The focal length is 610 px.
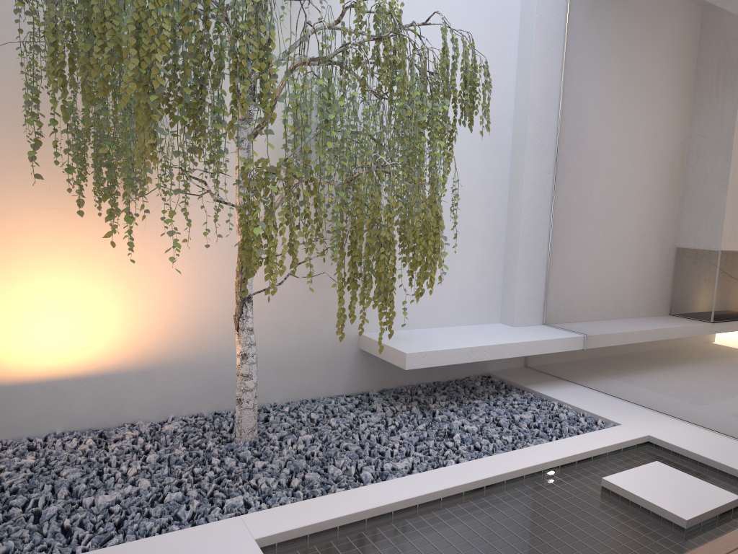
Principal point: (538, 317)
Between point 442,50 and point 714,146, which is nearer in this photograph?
point 442,50

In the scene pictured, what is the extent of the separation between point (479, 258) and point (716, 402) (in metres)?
2.05

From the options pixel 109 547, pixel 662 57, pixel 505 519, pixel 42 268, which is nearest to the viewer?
pixel 109 547

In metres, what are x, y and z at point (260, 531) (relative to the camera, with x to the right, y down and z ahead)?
(-1.02, 0.79, 2.24)

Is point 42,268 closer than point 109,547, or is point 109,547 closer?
point 109,547

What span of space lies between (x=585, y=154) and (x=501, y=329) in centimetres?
142

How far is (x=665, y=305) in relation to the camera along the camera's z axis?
3.90 m

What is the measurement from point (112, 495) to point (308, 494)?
0.77m

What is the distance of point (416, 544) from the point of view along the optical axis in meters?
2.31

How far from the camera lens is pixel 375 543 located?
2.29 meters

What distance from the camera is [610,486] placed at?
2850mm

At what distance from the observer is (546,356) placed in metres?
4.85

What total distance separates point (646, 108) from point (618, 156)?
0.37 m

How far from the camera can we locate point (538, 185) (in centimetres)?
461

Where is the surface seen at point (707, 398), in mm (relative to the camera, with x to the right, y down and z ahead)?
(1029, 489, 3683)

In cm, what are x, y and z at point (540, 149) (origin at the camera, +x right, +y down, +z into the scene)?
(-1, -127, 457)

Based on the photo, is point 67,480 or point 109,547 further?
point 67,480

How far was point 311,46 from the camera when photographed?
361cm

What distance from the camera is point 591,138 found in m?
4.37

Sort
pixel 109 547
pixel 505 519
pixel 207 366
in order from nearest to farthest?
pixel 109 547 < pixel 505 519 < pixel 207 366

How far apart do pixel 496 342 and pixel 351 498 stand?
1.70 m

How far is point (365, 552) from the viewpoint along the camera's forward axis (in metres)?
2.23

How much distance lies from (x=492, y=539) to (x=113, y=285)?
2.46m
